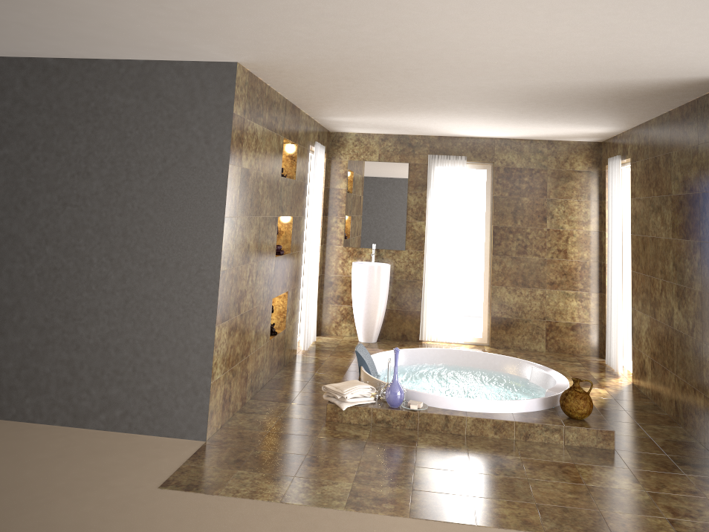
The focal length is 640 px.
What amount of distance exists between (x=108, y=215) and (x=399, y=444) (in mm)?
2499

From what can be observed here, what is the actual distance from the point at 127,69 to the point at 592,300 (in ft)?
19.2

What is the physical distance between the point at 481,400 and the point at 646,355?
6.90 feet

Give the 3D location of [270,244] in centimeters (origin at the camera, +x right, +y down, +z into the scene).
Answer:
(-72, -19, 561)

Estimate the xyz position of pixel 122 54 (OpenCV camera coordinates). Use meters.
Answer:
(-1.60, -1.43, 4.24)

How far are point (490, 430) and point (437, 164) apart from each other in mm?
3820

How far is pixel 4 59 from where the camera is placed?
14.8ft

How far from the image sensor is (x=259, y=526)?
3439 mm

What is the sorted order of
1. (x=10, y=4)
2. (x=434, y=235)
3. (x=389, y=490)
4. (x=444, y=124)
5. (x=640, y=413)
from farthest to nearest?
(x=434, y=235)
(x=444, y=124)
(x=640, y=413)
(x=389, y=490)
(x=10, y=4)

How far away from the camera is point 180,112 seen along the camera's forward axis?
14.3 ft

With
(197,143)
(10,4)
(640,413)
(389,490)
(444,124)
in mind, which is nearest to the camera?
(10,4)

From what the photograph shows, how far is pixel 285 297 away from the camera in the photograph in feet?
21.2

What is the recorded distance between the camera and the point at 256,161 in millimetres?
4959

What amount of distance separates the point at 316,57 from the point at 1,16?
1855 millimetres

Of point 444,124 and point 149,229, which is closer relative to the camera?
point 149,229

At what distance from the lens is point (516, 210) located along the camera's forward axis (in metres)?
7.83

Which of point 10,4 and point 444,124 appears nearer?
point 10,4

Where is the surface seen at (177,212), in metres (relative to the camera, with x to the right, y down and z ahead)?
(-1.21, -0.36, 4.42)

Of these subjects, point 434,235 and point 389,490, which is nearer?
point 389,490

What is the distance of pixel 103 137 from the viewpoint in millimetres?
4450

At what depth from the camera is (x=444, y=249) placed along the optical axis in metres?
7.96

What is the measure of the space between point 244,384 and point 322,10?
10.4ft

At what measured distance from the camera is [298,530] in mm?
3418
